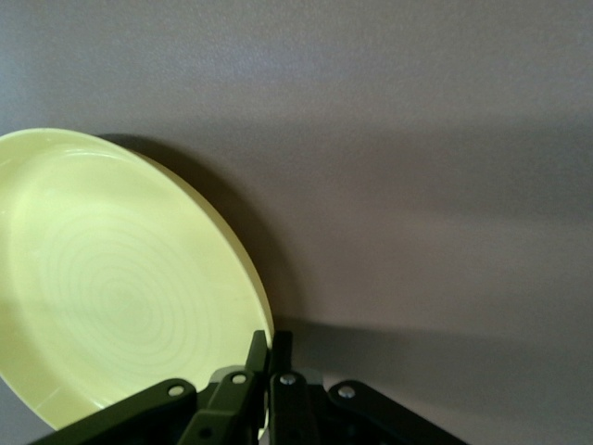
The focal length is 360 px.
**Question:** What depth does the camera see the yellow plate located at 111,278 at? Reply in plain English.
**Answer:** 7.0 in, roughly.

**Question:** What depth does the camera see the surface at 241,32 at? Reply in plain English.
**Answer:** 4.9 in, roughly.

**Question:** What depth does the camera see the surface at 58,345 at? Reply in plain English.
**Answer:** 8.2 in, roughly.

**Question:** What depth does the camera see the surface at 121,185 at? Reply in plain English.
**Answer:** 6.1 in, roughly.

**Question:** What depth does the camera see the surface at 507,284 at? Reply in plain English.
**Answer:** 5.0 in, roughly.

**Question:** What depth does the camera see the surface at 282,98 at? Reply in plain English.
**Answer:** 5.1 in, roughly.

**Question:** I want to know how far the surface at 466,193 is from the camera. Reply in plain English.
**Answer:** Approximately 4.8 in.

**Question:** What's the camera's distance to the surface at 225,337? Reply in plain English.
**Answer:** I'd say 6.6 in.

